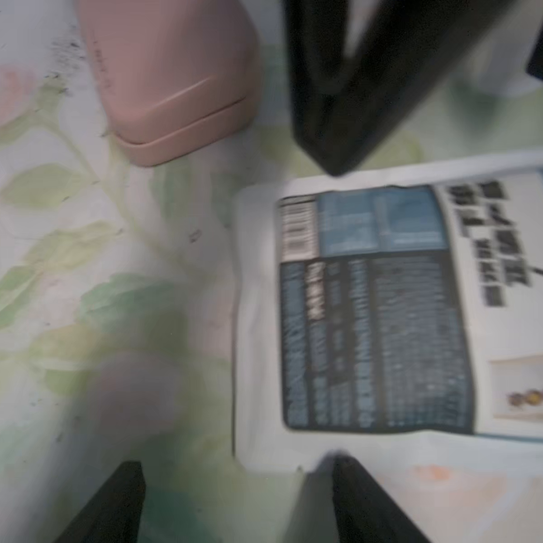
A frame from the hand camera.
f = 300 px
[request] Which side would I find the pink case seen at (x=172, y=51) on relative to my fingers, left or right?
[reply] Should be left.
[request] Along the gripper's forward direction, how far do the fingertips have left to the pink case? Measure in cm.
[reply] 8.2 centimeters ahead.
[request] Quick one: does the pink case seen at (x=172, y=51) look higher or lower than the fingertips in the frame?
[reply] The pink case seen at (x=172, y=51) is higher in the frame.
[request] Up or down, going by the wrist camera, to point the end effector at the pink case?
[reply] The gripper should go up.
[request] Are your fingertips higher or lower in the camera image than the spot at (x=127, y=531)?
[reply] In the camera image, the fingertips appear higher than the spot at (x=127, y=531).
